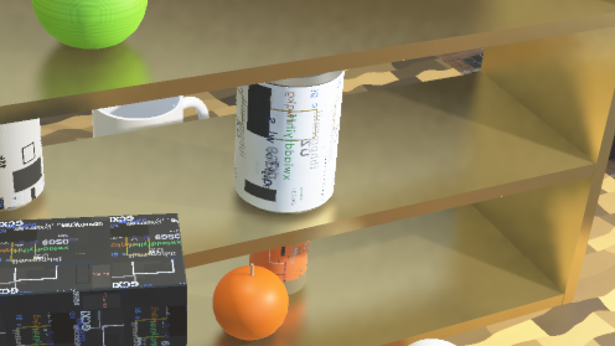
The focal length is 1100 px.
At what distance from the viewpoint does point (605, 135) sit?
87.2cm

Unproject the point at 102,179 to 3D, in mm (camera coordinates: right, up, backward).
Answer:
(-151, -5, -819)

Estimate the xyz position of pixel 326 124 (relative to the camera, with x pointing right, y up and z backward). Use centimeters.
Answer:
(1.3, 3.3, -76.3)

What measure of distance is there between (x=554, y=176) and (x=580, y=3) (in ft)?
0.46

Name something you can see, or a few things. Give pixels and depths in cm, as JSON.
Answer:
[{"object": "can", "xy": [288, 141], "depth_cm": 75.8}]

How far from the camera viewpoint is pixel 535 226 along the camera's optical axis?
0.98 meters

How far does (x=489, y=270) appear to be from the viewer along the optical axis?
97.7cm

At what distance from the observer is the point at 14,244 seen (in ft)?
2.02

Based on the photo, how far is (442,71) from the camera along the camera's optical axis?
133.7 centimetres

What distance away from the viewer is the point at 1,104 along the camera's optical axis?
63.3 cm

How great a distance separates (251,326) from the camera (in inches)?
33.44

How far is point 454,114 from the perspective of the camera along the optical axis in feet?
3.08
